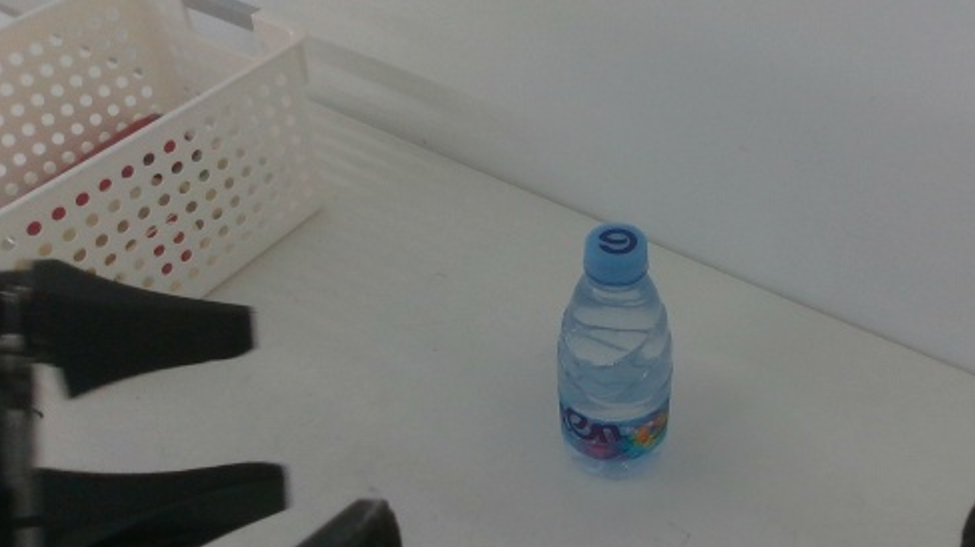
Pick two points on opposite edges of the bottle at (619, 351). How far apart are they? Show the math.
True size ~ 6.1 cm
Opposite edges: (558, 351), (670, 351)
Size in the image = 670 - 558 = 112 px
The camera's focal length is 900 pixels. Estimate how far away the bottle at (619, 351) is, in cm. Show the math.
Distance = focal length * true size / size in the image = 900 * 6.1 / 112 = 49.0 cm
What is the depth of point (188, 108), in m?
0.553
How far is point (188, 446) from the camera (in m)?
0.548
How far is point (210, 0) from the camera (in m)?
0.644
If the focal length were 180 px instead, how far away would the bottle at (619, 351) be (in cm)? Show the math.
Distance = focal length * true size / size in the image = 180 * 6.1 / 112 = 9.8 cm
